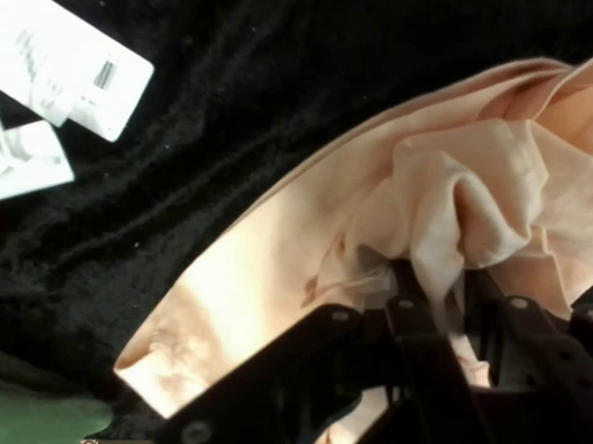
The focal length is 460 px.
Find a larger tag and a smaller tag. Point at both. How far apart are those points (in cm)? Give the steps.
Larger tag: pixel (51, 61), depth ≈ 15.5 cm
Smaller tag: pixel (1, 176), depth ≈ 14.6 cm
Gap across the image ≈ 4.1 cm
Depth gap = 15.5 - 14.6 = 0.9 cm
Total distance = sqrt(gap across the image^2 + depth gap^2) = sqrt(4.1^2 + 0.9^2) = 4.2 cm
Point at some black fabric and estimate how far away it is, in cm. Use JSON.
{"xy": [283, 64], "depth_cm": 16.5}
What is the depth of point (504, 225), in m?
0.14
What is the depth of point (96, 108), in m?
0.17
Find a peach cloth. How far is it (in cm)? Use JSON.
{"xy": [533, 170], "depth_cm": 14.1}
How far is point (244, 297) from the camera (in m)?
0.19
